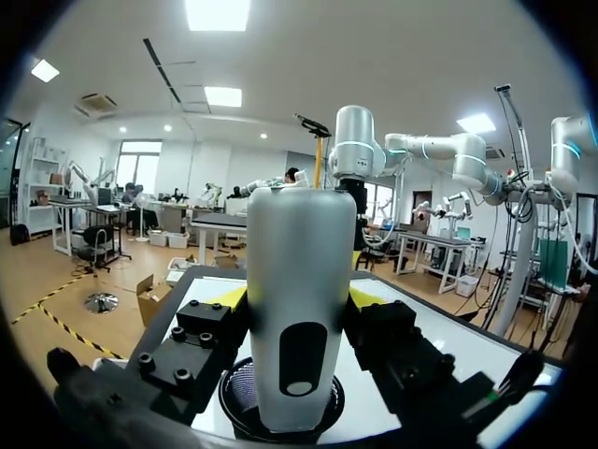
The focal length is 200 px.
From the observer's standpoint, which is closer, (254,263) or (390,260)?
(254,263)

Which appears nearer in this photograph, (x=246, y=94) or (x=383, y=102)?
(x=383, y=102)

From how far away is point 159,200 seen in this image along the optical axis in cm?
413.1

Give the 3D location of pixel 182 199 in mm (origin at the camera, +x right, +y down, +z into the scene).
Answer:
(-2650, -432, 3961)

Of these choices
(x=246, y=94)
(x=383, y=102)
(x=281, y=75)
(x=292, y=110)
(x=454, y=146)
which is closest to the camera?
(x=454, y=146)

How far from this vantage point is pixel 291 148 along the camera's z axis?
5031 millimetres

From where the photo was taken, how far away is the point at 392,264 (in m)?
3.878

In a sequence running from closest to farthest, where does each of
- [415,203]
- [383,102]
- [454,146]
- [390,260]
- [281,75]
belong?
[454,146] < [281,75] < [383,102] < [390,260] < [415,203]

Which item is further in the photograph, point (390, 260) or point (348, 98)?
point (390, 260)

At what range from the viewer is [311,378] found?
0.078m

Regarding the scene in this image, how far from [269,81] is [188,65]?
1153 mm

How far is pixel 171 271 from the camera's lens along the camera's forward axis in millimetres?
1498

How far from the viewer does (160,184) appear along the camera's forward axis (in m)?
4.366

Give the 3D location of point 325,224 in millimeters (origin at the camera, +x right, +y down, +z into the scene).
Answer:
(11, 2, 83)

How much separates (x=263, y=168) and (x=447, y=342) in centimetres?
522.8

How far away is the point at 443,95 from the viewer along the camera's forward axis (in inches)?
65.47

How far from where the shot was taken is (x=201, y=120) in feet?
10.851

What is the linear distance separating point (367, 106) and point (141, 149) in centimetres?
582.0

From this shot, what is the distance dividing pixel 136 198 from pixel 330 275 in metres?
4.505

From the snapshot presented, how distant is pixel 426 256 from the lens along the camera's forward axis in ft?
14.258

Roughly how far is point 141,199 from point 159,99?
200.7 centimetres

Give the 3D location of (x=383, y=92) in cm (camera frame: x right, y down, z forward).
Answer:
(114.5, -170.3, 208.7)
